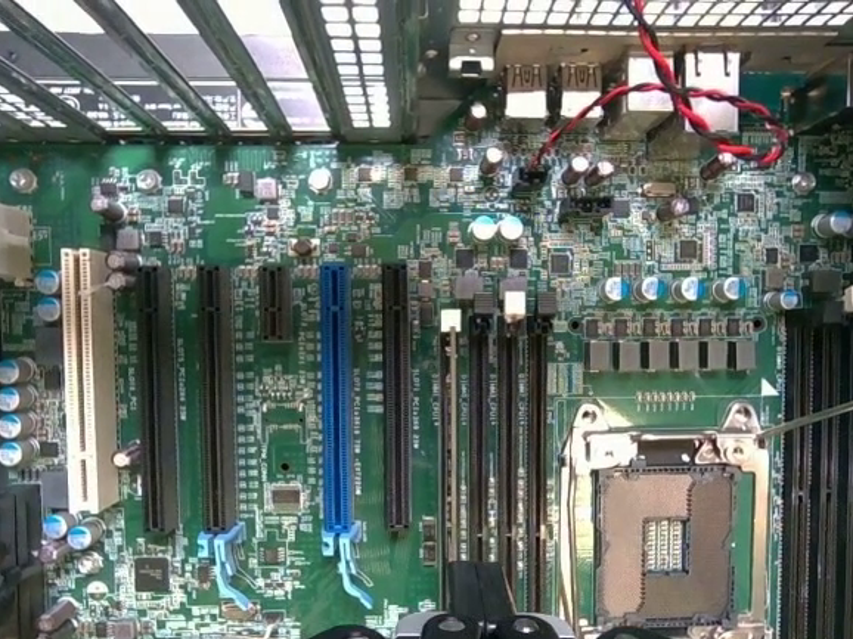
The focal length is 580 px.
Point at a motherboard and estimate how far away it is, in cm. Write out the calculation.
Position in the image: (318, 375)
Endpoints: (7, 421), (849, 398)
Apparent span = √((849 − 7)² + (421 − 398)²) = 842 px
True span ≈ 29.6 cm
Depth = focal length × true span / apparent span = 580 × 29.6 / 842 = 20.4 cm
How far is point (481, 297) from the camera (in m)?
0.186
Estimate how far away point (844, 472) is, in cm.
21.1
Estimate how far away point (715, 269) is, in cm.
20.9
